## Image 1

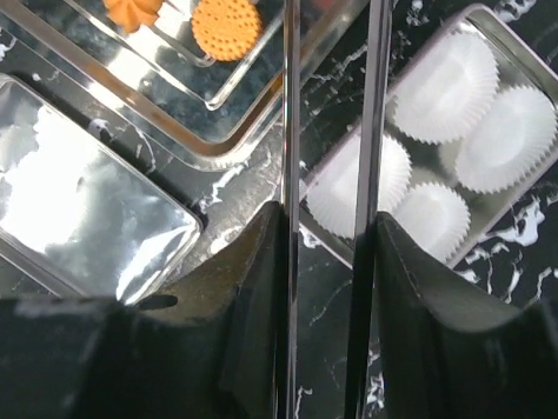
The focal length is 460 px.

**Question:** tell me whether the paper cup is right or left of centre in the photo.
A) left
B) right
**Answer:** B) right

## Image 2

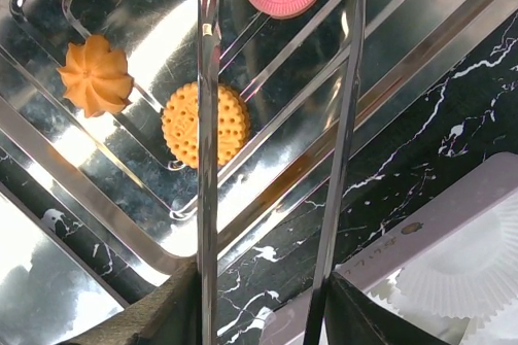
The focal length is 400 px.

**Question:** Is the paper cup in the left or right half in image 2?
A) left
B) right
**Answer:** B) right

